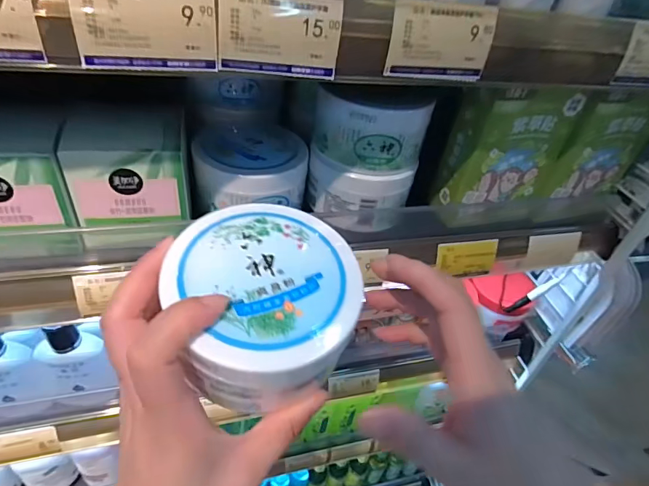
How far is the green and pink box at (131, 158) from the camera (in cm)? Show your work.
Edge pixels: (58, 162), (186, 162)
Actual span ≈ 9.4 cm
Span in pixels = 186 - 58 = 128 px
Focal length ≈ 420 px
Depth = focal length × actual span / span in pixels = 420 × 9.4 / 128 = 30.8 cm
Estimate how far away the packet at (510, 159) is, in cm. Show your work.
Edge pixels: (431, 204), (589, 92)
Actual span ≈ 17.5 cm
Span in pixels = √((589 - 431)² + (204 - 92)²) = 194 px
Depth = focal length × actual span / span in pixels = 420 × 17.5 / 194 = 37.9 cm
